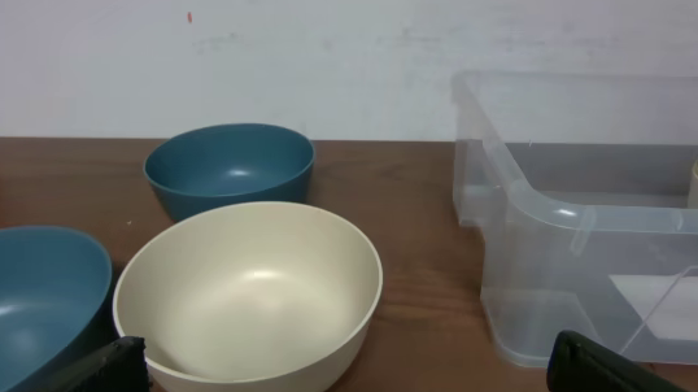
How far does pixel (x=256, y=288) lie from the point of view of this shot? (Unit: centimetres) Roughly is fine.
approximately 33 centimetres
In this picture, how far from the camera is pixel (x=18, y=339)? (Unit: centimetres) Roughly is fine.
approximately 29 centimetres
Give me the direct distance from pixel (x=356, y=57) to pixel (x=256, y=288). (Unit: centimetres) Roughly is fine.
approximately 34 centimetres
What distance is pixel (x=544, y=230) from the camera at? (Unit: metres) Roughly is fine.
approximately 0.21 metres
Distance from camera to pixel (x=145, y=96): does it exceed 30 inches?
no
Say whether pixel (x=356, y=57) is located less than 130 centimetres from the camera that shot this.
yes
